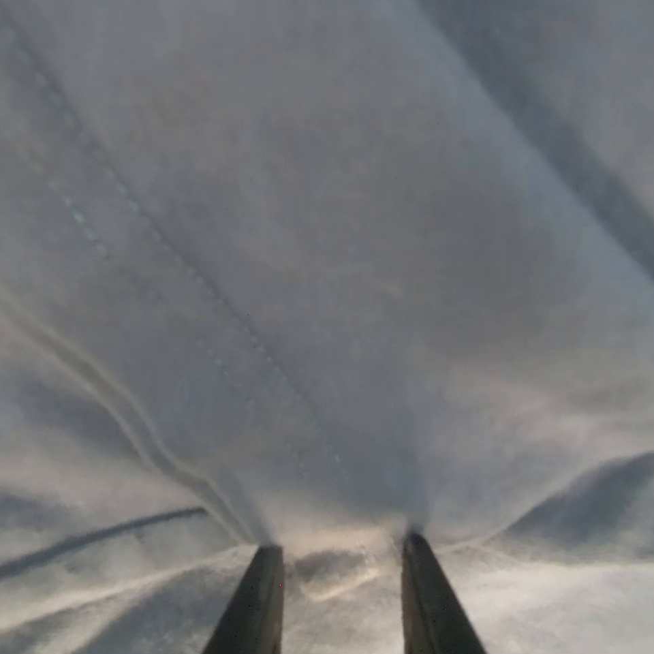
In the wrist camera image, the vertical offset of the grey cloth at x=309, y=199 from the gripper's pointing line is 69 mm up.
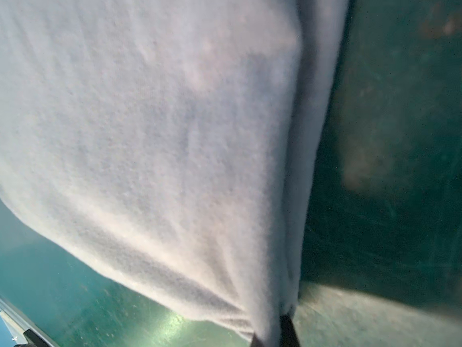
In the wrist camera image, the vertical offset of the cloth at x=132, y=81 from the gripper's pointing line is 78 mm up.
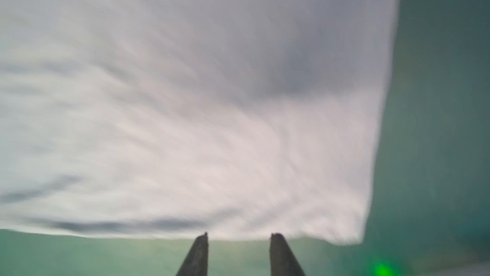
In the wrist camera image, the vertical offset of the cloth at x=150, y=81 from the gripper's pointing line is 38 mm up.
